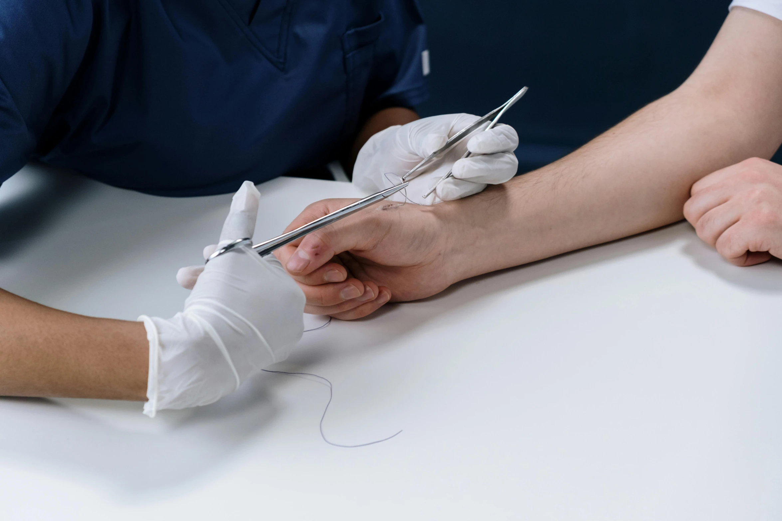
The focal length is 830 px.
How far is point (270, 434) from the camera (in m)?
0.596
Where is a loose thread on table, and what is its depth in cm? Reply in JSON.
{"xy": [327, 409], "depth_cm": 61.4}
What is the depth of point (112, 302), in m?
0.716
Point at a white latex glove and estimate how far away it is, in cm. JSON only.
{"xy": [225, 322], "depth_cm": 60.4}
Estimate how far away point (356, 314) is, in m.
0.698
